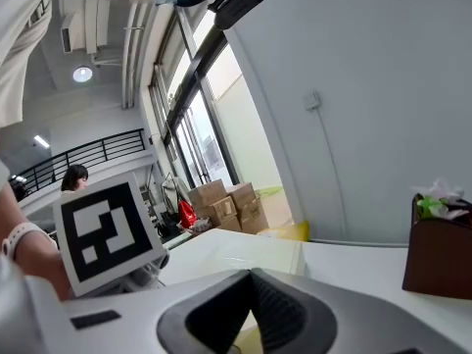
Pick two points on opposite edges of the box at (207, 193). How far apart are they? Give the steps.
Real size: about 30.7 cm
Edge pixels: (191, 200), (225, 187)
Apparent size = sqrt((225 - 191)^2 + (200 - 187)^2) = 36 px
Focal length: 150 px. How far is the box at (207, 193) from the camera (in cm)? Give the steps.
Depth = focal length * real size / apparent size = 150 * 30.7 / 36 = 127.9 cm
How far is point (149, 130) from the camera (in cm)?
348.2
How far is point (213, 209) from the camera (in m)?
1.111
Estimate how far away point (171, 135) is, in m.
2.906
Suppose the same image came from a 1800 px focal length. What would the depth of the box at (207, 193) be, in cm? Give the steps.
Depth = focal length * real size / apparent size = 1800 * 30.7 / 36 = 1535.0 cm
